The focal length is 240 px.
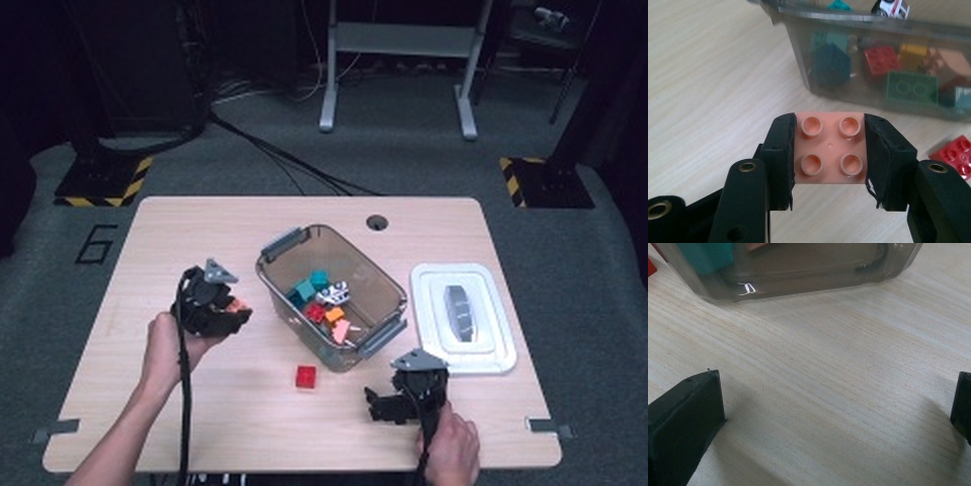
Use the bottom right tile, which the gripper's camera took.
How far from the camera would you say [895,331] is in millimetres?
116

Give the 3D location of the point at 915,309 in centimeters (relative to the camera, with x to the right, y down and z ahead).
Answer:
(5.6, -2.8, 12.1)

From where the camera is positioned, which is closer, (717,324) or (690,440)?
(690,440)

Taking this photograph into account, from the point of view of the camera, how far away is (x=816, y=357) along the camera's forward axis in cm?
11.0

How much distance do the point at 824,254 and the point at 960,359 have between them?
0.09 meters

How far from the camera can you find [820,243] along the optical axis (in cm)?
14.5

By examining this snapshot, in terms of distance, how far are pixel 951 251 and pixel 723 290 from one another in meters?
0.14

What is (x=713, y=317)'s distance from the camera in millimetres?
123

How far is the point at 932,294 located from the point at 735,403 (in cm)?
11.5

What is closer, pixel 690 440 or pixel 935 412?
pixel 690 440

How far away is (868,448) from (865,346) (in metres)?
0.05

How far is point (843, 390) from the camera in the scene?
103 mm

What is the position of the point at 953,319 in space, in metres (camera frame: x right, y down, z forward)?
(0.073, -0.023, 0.118)

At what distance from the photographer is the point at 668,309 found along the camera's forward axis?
126 mm

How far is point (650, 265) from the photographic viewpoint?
13.5 centimetres

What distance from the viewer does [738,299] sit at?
0.414 feet

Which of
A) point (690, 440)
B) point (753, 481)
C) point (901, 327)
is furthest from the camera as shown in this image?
point (901, 327)

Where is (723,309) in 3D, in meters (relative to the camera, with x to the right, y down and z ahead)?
(-0.045, -0.029, 0.125)

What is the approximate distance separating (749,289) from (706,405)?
7.6cm

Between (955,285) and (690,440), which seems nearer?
(690,440)

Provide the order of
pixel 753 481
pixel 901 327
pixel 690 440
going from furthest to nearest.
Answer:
pixel 901 327
pixel 753 481
pixel 690 440

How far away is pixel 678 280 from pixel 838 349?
10.0cm

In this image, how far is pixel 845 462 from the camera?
0.09 meters
